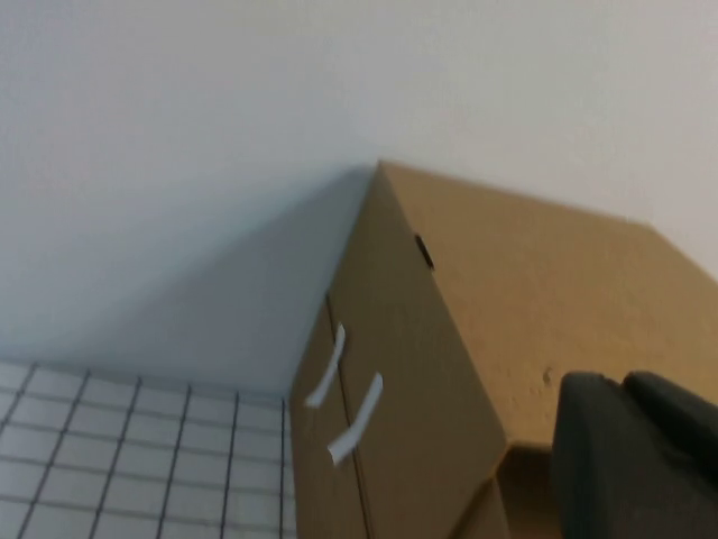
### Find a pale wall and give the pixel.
(167, 167)

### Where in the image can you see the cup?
I can't see the cup here.

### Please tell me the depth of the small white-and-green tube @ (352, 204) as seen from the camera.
There isn't a small white-and-green tube in this view.

